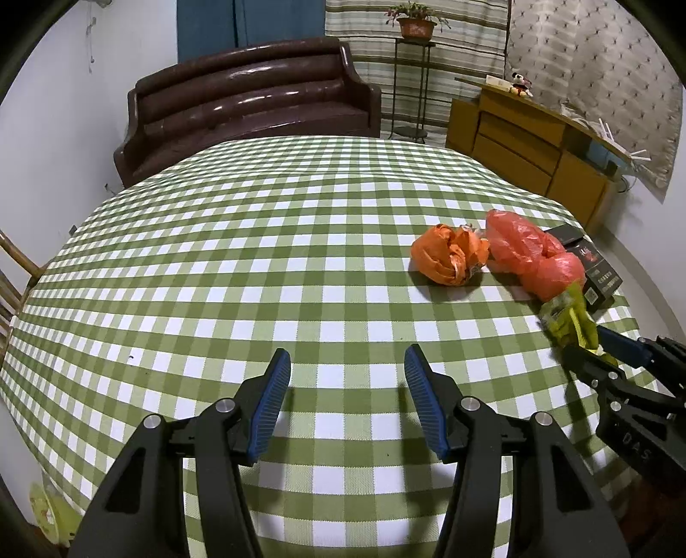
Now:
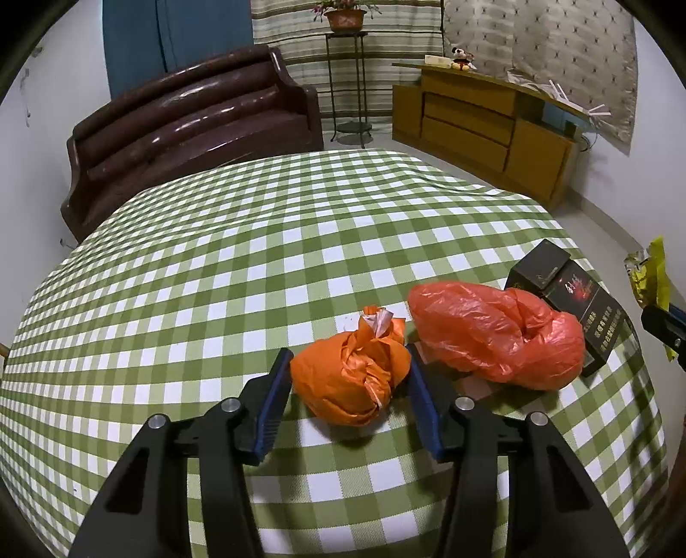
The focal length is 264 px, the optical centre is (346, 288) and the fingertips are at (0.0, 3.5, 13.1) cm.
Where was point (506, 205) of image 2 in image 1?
[543, 204]
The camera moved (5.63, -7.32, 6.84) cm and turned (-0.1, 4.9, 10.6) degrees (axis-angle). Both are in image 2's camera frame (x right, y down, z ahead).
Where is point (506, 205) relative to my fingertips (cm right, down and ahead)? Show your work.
Same point in image 1: (543, 204)
Lens distortion: too large to triangulate
Depth: about 21.1 cm
Right of the camera: about 15.5 cm
Down from the camera: about -8.0 cm
Offset = (right, down, depth) - fingertips = (15.5, -8.0, 21.1) - (0.0, 3.5, 13.1) = (15.5, -11.5, 8.0) cm
Between the fingers? no
